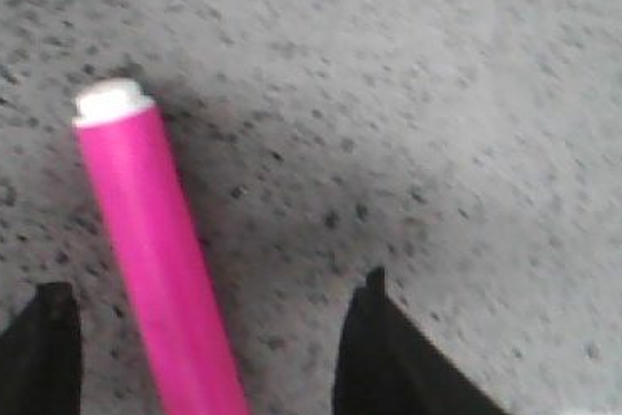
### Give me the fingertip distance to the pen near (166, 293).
The fingertips are 38 millimeters from the pen near (166, 293).

